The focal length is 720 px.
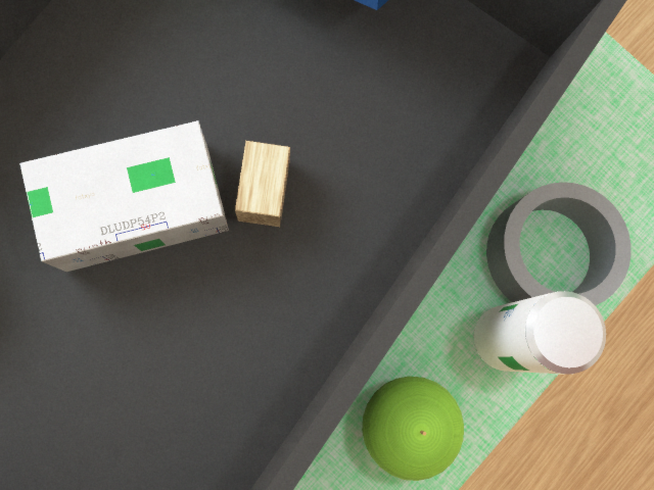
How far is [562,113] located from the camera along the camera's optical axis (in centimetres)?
62.6

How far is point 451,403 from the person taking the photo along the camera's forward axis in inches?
20.67

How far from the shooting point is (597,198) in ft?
1.856

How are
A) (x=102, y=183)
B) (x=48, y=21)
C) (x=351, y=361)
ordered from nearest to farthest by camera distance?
(x=351, y=361), (x=102, y=183), (x=48, y=21)

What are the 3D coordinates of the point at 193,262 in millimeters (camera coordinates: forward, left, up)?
(583, 108, -14)

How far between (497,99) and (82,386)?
415 mm

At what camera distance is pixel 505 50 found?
0.629 meters

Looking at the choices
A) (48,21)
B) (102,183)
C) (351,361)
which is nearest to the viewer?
(351,361)

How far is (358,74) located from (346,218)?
127 mm

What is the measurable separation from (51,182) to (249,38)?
0.685 feet

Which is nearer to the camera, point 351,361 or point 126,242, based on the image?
point 351,361

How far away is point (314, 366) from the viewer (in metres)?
0.576

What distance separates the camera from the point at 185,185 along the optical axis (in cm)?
52.9

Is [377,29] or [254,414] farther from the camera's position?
[377,29]

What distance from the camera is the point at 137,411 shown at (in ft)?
1.844

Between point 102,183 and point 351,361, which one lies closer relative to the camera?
point 351,361

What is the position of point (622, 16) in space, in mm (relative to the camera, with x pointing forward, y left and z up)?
(1606, -657, 507)

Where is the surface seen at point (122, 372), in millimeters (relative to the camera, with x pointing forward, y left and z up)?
(566, 160, -100)

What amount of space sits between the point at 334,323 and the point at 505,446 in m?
0.989

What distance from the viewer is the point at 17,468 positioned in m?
0.550

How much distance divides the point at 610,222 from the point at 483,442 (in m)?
0.201

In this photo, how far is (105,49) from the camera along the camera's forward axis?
606 mm

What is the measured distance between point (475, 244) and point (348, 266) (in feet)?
0.356
